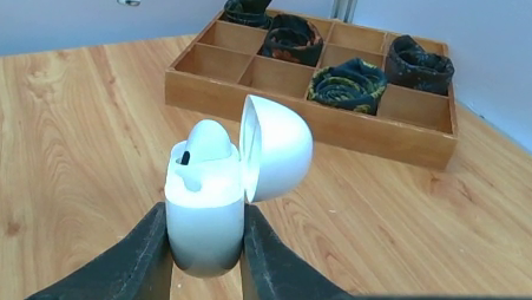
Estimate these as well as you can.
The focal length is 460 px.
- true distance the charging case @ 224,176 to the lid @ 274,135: 17 mm
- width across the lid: 20 mm
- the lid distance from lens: 114 mm
